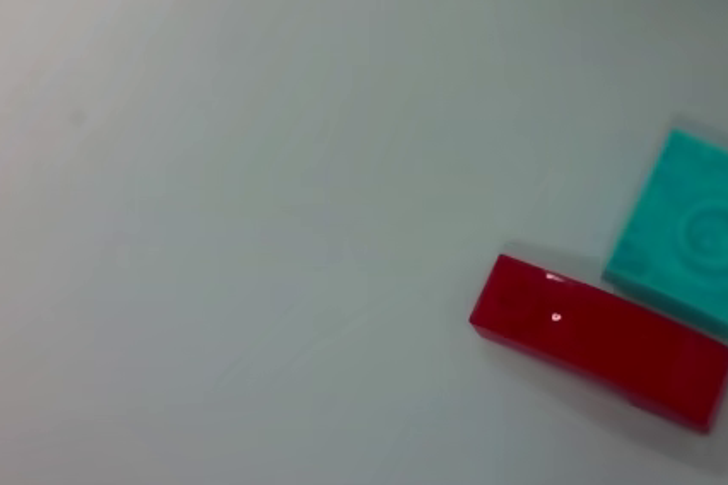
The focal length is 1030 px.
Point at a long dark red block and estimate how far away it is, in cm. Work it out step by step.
Position in the image: (670, 368)
Endpoints: (484, 288), (722, 392)
Size in the image = √((722 − 484)² + (392 − 288)²) = 260 px
Physical size ≈ 4.8 cm
Distance from the camera = focal length × physical size ÷ size in the image = 1030 × 4.8 ÷ 260 = 19.0 cm
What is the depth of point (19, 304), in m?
0.21
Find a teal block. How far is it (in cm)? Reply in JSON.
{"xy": [713, 239], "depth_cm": 19.8}
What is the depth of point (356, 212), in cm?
21.2
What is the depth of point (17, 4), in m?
0.23
